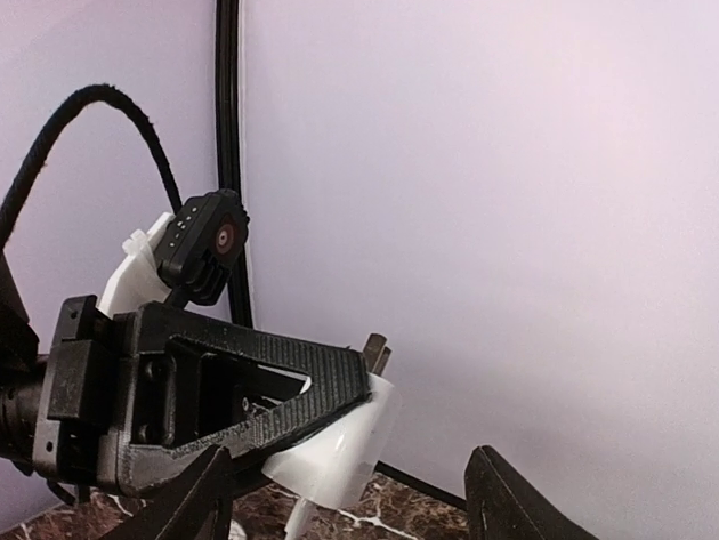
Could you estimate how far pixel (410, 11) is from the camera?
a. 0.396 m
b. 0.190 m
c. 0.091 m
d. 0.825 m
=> a
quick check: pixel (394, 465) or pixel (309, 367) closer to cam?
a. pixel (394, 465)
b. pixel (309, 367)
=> b
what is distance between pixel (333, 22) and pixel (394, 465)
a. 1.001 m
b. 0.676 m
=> b
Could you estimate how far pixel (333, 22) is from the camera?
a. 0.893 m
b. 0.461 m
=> b
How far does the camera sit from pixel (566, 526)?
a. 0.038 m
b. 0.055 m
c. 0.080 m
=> b
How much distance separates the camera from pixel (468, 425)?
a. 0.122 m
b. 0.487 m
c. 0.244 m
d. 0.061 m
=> b
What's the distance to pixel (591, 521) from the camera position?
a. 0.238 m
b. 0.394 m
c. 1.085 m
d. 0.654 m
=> b
